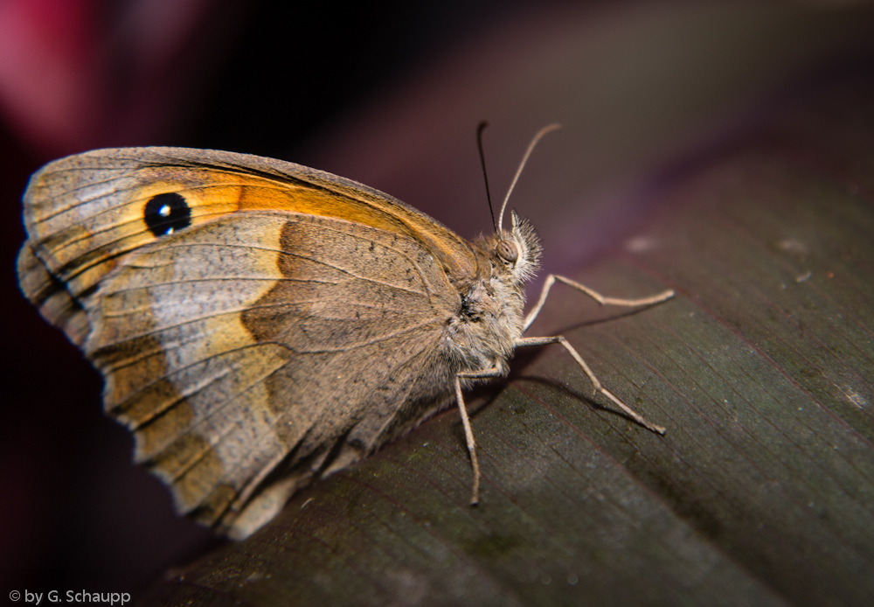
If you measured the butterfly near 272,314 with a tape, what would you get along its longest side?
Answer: Looks like 3.1 centimeters.
